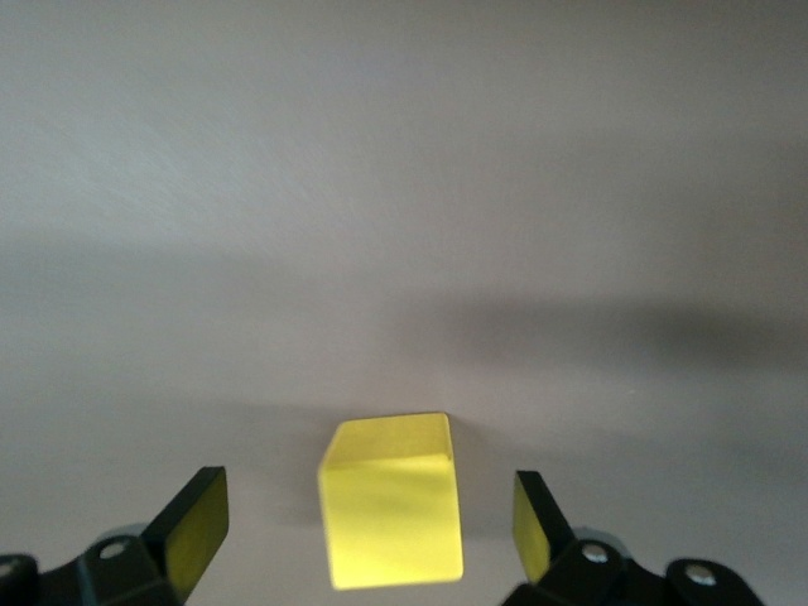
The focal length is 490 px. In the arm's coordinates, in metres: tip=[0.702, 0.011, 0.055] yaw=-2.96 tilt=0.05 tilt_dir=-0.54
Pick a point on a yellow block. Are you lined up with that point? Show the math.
Yellow block: at (389, 518)
Where the gripper would land: (379, 460)
Offset right in the image ≈ 0.003 m
Offset up in the image ≈ -0.022 m
Image right, in the arm's axes = (cos(yaw), sin(yaw)) = (cos(-2.96), sin(-2.96)) = (-0.984, -0.181)
Image up, in the arm's axes = (-sin(yaw), cos(yaw)) = (0.181, -0.984)
Move = offset right × image right + offset up × image up = 0.003 × (-0.984, -0.181) + (-0.022) × (0.181, -0.984) = (-0.007, 0.021) m
Target = tip + move = (0.702, 0.011) + (-0.007, 0.021) = (0.695, 0.032) m
Distance to move = √((-0.007)² + 0.021²) = 0.022 m
Lined up (within 0.02 m)? 0.022 ≥ 0.02, so no
